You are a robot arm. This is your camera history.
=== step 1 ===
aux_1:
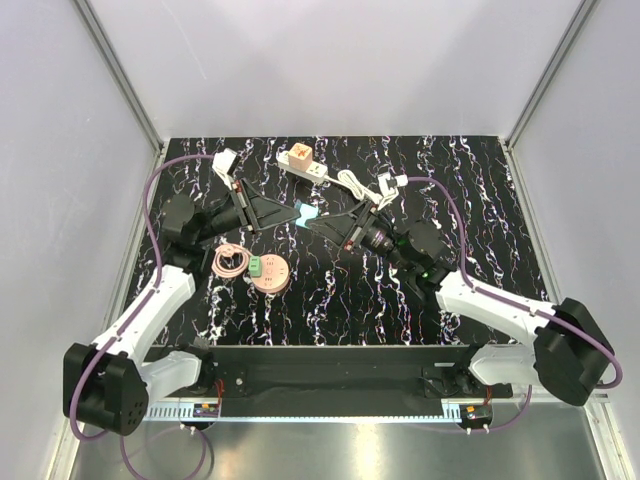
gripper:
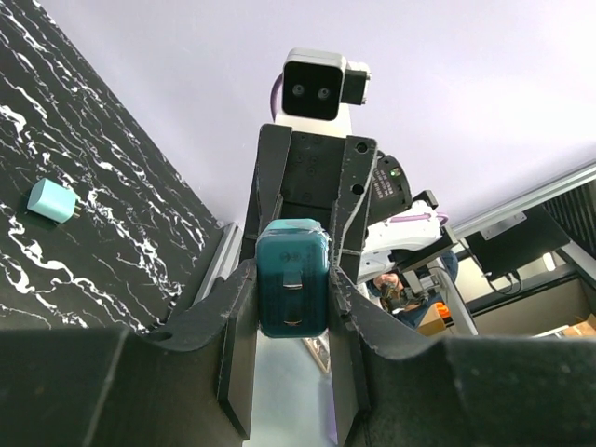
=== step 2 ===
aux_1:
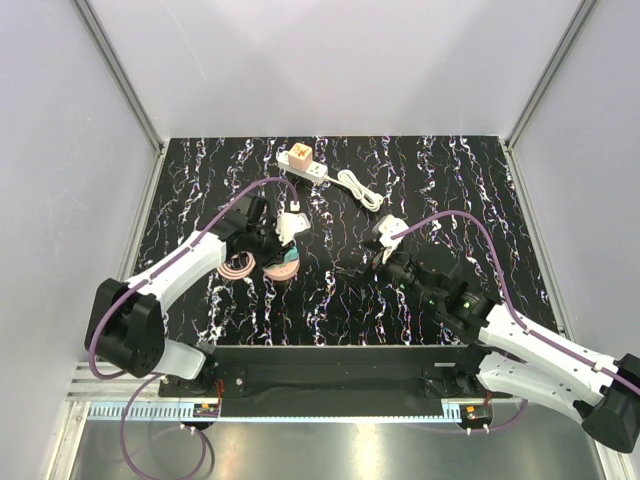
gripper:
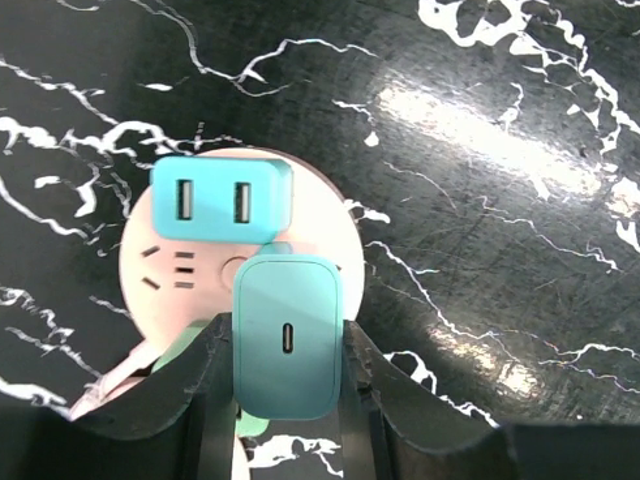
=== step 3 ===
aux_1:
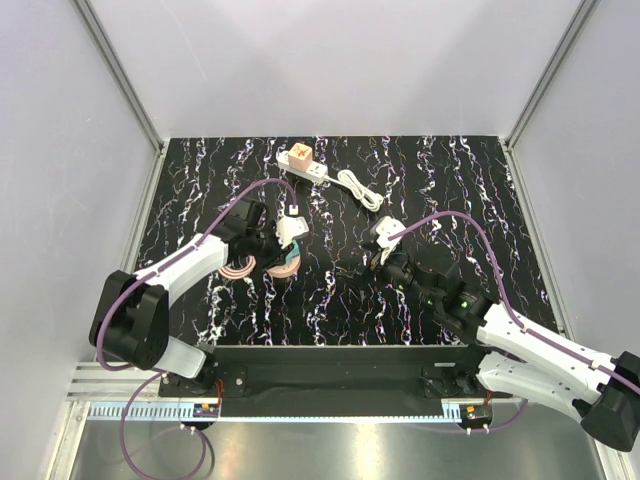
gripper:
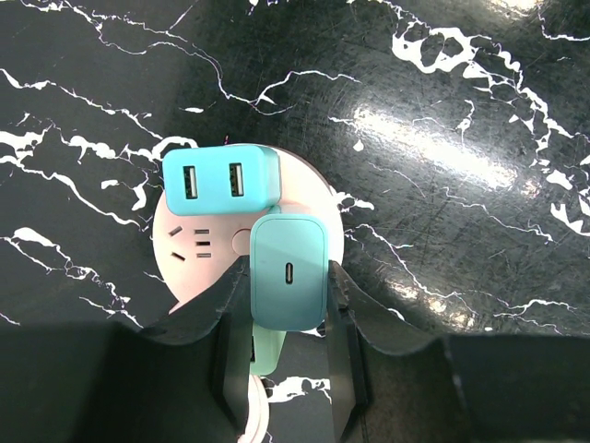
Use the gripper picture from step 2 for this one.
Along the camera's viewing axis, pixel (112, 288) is 23.8cm out.
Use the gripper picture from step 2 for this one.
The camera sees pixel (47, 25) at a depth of 21.9cm.
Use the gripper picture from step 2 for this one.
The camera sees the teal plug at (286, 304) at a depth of 12.5cm.
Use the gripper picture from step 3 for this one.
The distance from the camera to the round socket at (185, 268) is 19.0cm.
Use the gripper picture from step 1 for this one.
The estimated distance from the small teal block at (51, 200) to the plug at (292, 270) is 44.2cm.
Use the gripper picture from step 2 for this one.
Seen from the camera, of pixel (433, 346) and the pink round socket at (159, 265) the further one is pixel (433, 346).
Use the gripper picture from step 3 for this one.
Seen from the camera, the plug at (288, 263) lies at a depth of 12.5cm.
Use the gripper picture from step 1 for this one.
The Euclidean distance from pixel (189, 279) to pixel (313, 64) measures 51.0cm.
